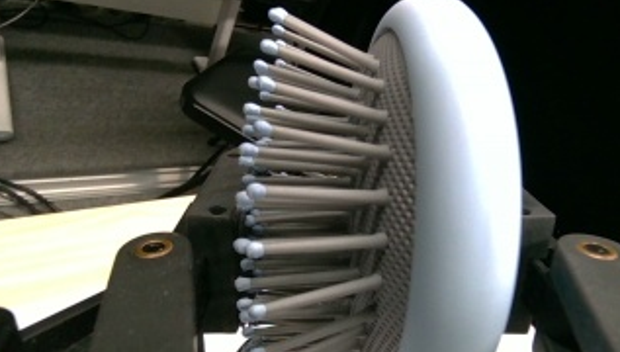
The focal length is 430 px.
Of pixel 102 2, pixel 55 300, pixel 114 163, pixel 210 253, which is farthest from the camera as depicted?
pixel 102 2

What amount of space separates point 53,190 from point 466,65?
1.289 metres

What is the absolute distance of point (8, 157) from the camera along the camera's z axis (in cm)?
116.1

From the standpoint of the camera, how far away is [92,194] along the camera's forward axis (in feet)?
3.911

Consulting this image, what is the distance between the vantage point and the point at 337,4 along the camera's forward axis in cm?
133.5

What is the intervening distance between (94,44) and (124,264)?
1.889 meters

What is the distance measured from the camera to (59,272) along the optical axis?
1.189 ft

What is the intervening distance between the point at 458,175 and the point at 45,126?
1481mm

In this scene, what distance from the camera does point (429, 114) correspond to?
0.065 m

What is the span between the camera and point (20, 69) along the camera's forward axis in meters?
1.424

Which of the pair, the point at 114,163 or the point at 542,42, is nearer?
the point at 542,42

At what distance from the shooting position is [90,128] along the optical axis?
136.2 cm

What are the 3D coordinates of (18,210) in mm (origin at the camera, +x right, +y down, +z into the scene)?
(-726, 86, 1077)

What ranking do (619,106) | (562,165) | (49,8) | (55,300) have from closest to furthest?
(55,300), (619,106), (562,165), (49,8)

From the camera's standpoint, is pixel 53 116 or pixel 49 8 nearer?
pixel 53 116

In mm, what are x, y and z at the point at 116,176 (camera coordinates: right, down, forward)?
(-565, 3, 1260)

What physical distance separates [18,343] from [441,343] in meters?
0.061

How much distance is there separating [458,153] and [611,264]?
34mm

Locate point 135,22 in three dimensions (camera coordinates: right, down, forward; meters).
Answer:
(-0.776, -0.687, 1.926)

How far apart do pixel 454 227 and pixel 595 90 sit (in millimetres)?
1085

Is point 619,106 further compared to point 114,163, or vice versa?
point 114,163

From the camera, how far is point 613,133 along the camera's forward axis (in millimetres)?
910

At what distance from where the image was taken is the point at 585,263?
0.222 feet
